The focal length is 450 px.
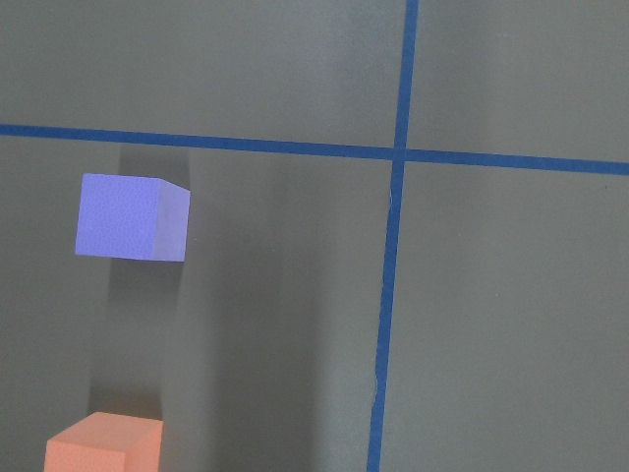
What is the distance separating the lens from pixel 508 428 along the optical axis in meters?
0.36

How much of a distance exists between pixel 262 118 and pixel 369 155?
0.315 ft

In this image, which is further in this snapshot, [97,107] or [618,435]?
[97,107]

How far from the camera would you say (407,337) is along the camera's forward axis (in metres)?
0.37

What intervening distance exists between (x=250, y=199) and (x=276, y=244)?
0.147 feet

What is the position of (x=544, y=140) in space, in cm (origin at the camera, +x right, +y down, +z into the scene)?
(18.6, -7.6, 36.6)

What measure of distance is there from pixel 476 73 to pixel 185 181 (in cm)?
26.0

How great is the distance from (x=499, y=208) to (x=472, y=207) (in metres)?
0.02

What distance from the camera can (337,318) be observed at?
14.74 inches

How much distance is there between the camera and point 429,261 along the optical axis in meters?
0.37

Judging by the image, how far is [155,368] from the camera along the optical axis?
386 millimetres

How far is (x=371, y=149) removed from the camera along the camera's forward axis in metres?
0.38

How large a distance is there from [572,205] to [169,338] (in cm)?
34.9

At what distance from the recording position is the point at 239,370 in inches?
14.93

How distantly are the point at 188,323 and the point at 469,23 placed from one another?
344 mm

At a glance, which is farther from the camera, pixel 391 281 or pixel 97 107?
pixel 97 107

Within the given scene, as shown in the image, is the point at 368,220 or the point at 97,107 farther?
the point at 97,107

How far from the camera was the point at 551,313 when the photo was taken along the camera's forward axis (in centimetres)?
36.0

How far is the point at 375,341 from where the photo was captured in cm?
37.1

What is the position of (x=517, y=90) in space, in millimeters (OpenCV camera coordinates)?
(166, -117, 370)

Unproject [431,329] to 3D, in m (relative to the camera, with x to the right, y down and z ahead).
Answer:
(0.095, 0.077, 0.368)
